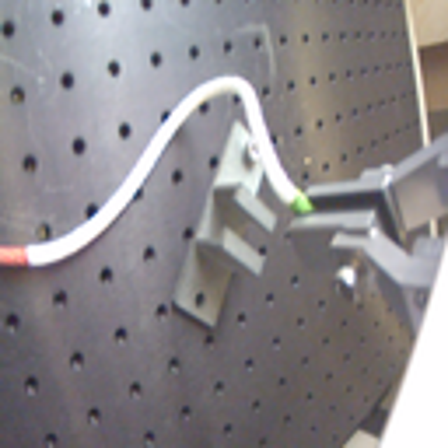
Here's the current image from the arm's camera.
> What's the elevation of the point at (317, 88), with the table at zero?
Its height is 0.0 cm.
